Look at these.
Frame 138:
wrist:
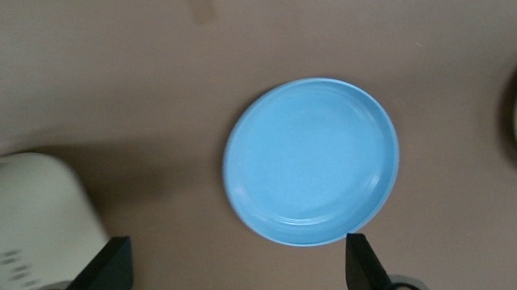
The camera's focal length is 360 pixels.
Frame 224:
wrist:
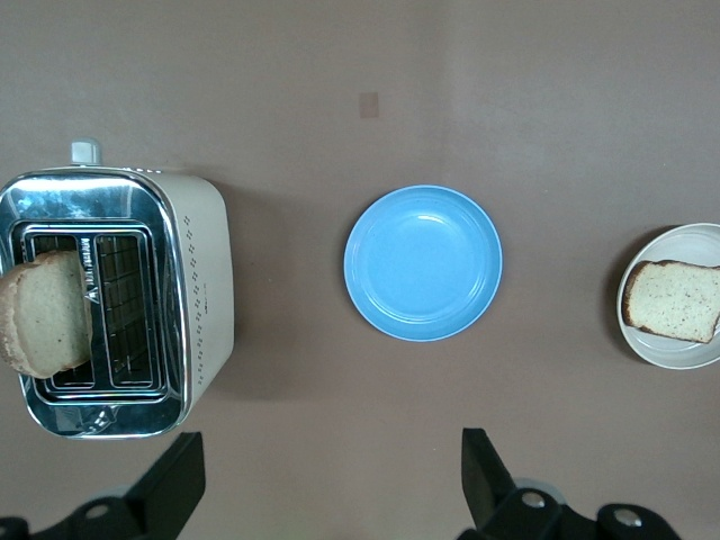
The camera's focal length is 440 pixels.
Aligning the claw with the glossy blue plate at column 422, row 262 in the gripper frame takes 8.5 cm right and 4.3 cm up.
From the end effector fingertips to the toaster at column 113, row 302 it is 31.6 cm.
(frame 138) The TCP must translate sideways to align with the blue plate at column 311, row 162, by 6.4 cm right.
